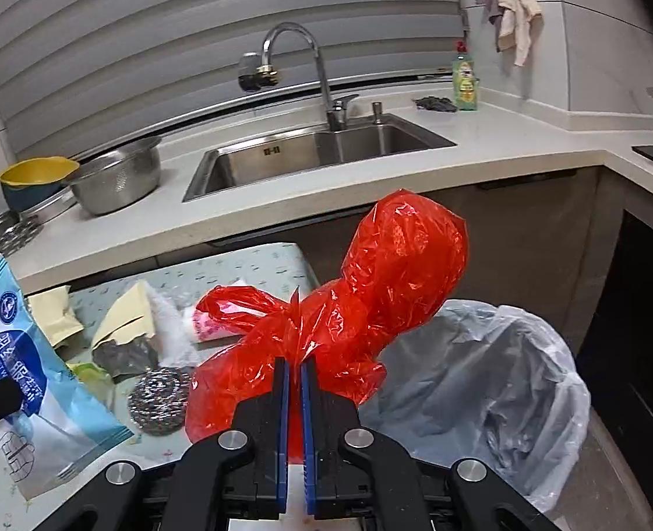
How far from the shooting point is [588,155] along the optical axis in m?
0.638

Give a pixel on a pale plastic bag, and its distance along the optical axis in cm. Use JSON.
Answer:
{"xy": [497, 394], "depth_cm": 41.1}

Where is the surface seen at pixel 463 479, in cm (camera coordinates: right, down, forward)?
(3.1, 4.6, 6.5)

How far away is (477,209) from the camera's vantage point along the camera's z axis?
26.55 inches

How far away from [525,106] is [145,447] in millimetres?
1172

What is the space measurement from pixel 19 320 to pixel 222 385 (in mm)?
124

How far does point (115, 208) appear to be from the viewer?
0.710 meters

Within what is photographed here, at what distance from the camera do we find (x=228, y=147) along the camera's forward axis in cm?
100.1

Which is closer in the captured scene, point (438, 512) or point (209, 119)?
point (438, 512)

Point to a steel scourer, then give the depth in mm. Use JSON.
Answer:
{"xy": [159, 403], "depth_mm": 304}

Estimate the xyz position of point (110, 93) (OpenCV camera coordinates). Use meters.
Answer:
(-0.673, -0.562, 0.909)

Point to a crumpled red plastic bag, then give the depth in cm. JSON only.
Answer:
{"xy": [369, 307], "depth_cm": 14.0}

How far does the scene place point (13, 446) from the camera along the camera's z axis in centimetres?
12.0

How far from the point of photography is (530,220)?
2.350 ft

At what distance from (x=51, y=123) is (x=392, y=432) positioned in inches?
52.08

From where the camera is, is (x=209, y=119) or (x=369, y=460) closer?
(x=369, y=460)

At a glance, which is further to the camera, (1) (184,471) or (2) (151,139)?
(2) (151,139)

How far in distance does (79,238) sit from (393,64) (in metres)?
1.054

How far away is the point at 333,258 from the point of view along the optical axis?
66.9 centimetres

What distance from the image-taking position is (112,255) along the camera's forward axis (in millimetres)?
564
